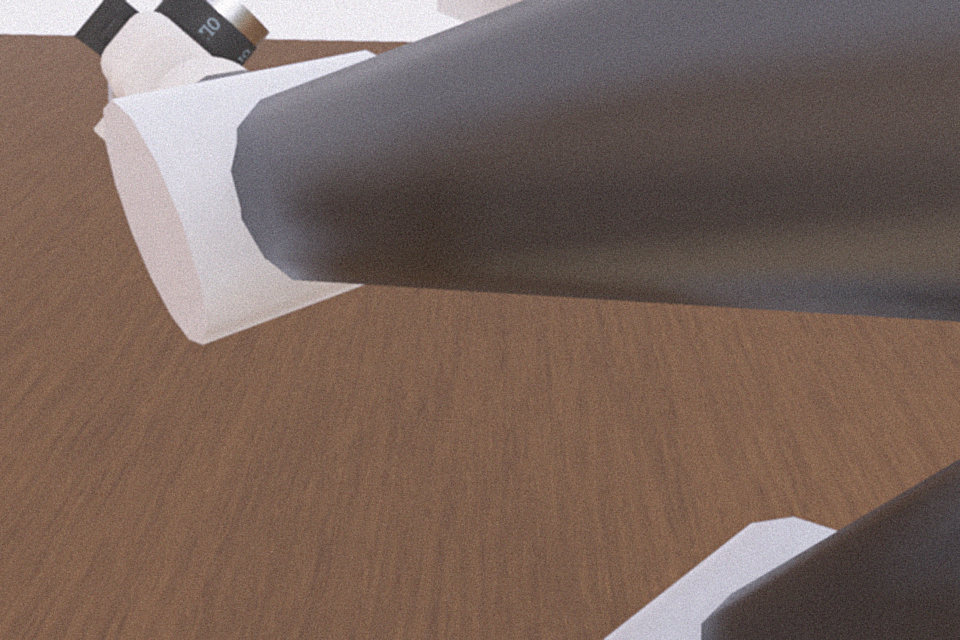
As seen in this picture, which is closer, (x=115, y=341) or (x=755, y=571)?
(x=755, y=571)

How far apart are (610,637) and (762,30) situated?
0.219 metres

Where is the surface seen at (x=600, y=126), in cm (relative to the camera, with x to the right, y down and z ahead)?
(2.3, -3.8, 14.7)

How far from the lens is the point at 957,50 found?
0.324 feet

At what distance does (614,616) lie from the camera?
1283 millimetres

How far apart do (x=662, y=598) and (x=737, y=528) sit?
4.151 ft

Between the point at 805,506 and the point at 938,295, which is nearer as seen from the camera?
the point at 938,295

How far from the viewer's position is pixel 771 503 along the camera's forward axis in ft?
4.888

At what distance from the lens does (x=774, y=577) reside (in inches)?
8.87

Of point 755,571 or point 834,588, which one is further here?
point 755,571

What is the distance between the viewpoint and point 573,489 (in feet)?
4.967

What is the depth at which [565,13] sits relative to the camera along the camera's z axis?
16.1cm

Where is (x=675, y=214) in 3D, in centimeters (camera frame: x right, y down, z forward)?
(3.6, -2.0, 14.1)

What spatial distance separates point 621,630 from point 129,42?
400mm

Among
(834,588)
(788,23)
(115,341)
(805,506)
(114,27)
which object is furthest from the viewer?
(115,341)

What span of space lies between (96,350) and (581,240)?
196.0 centimetres

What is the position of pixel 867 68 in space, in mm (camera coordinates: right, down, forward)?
(55, -36, 108)

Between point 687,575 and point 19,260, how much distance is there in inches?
94.65

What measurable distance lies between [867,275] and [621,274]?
2.09 inches

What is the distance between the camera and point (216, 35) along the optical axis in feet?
1.717

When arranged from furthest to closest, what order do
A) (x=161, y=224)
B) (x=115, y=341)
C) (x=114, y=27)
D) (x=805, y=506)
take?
(x=115, y=341)
(x=805, y=506)
(x=114, y=27)
(x=161, y=224)

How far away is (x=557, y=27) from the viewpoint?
0.160 metres

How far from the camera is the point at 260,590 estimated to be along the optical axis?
4.322 feet
